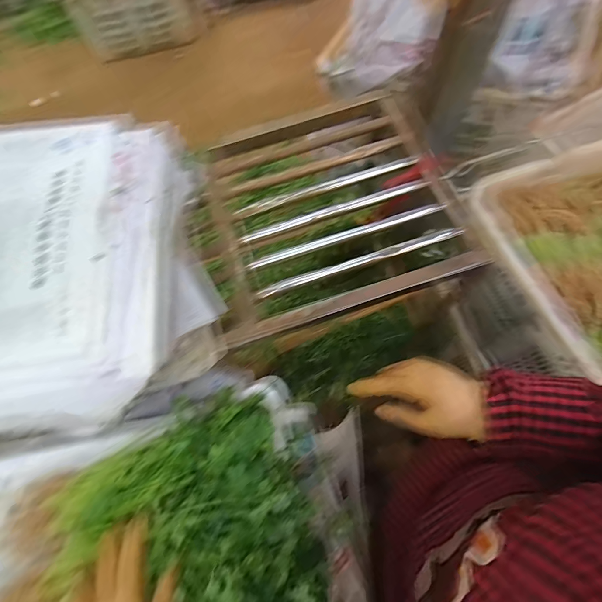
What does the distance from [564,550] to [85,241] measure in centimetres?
55.8

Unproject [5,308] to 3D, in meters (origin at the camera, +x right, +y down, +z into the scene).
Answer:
(-0.368, 0.010, 0.413)

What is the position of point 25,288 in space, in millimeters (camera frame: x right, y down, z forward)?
(-352, -15, 425)

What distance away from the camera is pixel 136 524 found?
0.364 metres

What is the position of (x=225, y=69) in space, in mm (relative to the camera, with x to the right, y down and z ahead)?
(-374, -1151, 1649)

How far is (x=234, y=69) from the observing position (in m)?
1.646

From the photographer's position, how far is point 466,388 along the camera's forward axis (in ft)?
1.203

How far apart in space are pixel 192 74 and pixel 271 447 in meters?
1.908

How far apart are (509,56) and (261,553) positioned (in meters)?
1.339

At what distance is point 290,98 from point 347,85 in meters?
0.766

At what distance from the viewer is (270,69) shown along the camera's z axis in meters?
1.622

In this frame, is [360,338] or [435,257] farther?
[360,338]

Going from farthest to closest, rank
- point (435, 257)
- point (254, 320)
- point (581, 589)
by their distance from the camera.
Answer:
point (435, 257), point (254, 320), point (581, 589)

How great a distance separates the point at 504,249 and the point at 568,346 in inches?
8.67

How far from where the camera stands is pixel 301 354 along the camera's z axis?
125.8 centimetres

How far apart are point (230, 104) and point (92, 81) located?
0.717 metres

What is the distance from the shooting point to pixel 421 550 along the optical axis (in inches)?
17.36

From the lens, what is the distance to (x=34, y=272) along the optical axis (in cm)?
43.3

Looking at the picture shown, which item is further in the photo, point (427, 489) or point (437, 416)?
point (427, 489)

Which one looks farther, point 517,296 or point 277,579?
point 517,296

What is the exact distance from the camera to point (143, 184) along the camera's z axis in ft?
1.613

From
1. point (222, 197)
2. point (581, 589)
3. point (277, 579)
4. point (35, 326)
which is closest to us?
point (581, 589)

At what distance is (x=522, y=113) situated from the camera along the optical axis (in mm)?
970
